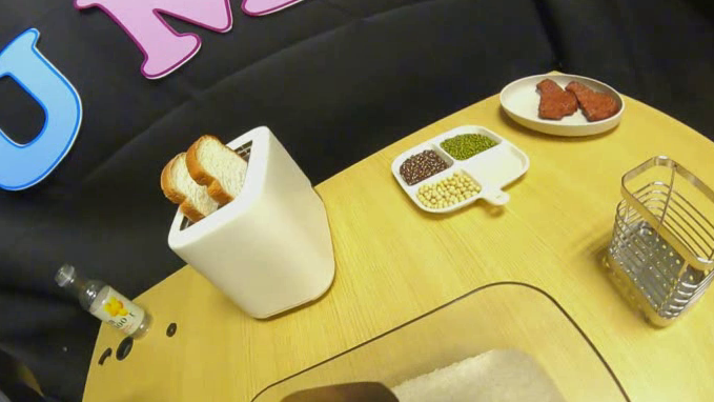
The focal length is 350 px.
The estimated depth of pixel column 293, row 341 from the camera is 33.4 cm.
The estimated depth of the small bottle at column 107, row 299 from the camera is 40.3 cm.
The estimated depth of the wooden table at column 469, row 253 from the camera is 33.7 cm.
The estimated depth of the white toaster at column 259, row 237 from the camera is 29.5 cm.
